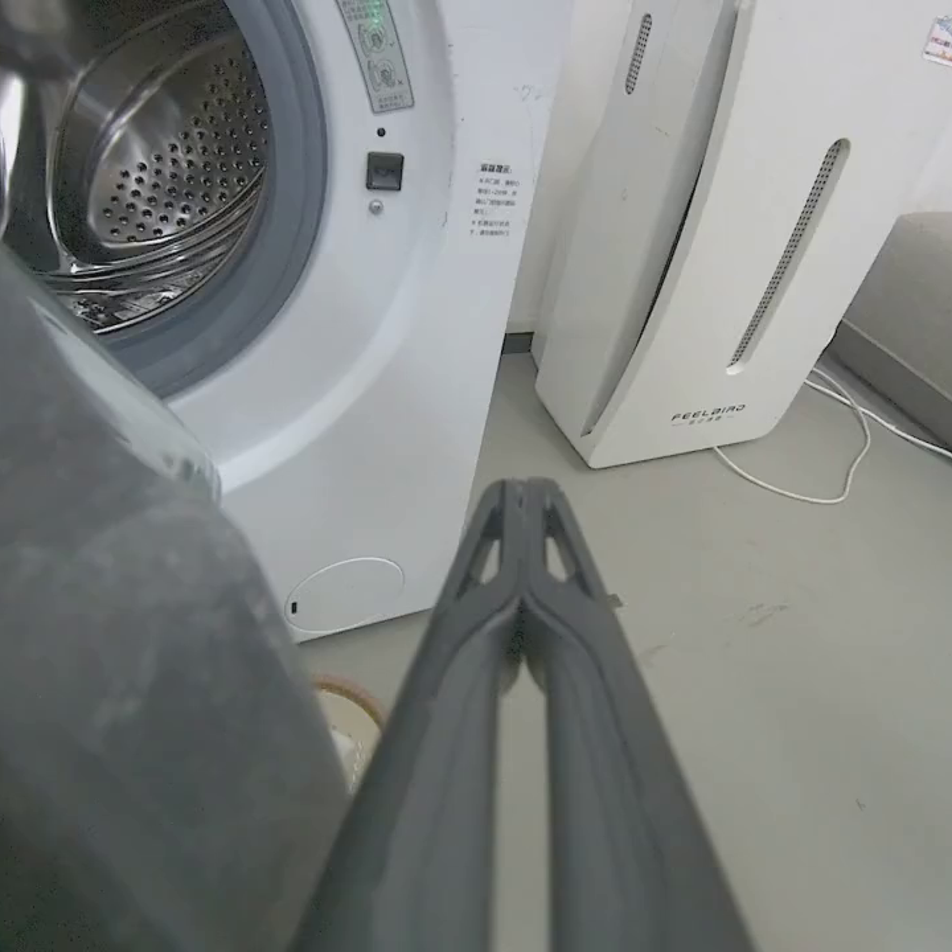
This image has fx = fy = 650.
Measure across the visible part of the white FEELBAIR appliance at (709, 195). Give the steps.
True size ≈ 40.1 cm
Edges: (592, 144), (869, 266)
Size in pixels = √((869 - 592)² + (266 - 144)²) = 303 px
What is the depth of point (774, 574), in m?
0.906
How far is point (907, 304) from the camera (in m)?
1.183
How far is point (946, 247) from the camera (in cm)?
111.2
